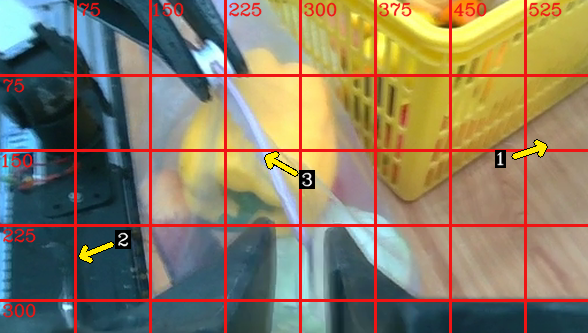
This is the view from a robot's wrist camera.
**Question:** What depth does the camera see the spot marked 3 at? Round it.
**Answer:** Measured from the camera, the spot marked 3 is 17 centimetres away.

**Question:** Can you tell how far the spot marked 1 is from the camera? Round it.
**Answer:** The photo places the spot marked 1 at a depth of 54 centimetres.

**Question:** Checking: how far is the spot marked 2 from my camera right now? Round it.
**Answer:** The estimated depth of the spot marked 2 from the camera is 49 centimetres.

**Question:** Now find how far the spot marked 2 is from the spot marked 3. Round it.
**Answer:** As the crow flies, the spot marked 3 to the spot marked 2 is 39 centimetres.

